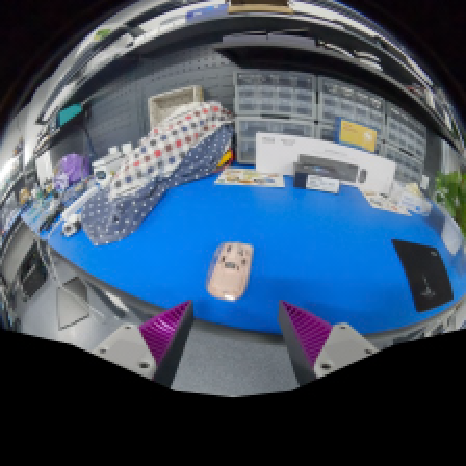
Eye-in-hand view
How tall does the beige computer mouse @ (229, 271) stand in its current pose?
1.9 cm
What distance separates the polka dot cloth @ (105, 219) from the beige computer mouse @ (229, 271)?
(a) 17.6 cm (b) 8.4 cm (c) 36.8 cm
c
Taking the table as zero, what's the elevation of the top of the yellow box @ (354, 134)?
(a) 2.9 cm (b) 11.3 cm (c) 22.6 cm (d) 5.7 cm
c
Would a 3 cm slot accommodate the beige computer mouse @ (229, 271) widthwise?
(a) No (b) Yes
a
